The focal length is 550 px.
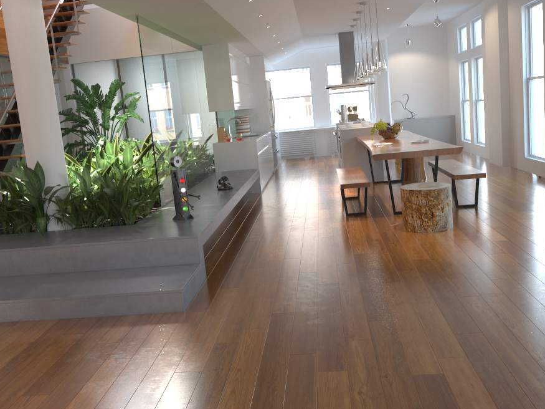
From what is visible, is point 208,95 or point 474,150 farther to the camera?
point 474,150

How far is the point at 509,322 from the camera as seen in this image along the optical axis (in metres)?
3.00

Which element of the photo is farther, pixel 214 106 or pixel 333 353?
pixel 214 106

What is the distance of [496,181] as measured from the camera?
749cm

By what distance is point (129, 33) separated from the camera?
877cm

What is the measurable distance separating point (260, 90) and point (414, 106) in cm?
388

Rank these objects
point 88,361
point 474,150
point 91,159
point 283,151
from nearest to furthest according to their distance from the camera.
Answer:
point 88,361 → point 91,159 → point 474,150 → point 283,151

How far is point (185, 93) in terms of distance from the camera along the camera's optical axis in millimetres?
6985

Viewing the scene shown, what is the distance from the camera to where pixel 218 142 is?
8523 millimetres

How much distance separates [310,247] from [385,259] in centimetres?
80

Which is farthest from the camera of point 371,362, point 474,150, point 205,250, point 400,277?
point 474,150

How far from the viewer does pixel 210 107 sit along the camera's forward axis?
27.2 ft

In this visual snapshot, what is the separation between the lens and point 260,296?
12.4 feet

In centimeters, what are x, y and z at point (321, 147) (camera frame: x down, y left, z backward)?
(-138, -117, -1333)

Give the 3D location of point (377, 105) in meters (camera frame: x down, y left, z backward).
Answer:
(-2.32, -2.47, -12.95)

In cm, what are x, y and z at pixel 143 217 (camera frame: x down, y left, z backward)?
(12, 124, -533)

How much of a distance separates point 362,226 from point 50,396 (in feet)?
11.8

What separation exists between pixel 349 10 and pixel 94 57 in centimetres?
413

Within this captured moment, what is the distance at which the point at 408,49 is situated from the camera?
12237 mm

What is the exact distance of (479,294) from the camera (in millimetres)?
3452

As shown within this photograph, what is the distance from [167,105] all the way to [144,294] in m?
2.99

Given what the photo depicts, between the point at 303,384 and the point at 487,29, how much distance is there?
26.4 ft

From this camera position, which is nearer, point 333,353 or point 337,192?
point 333,353
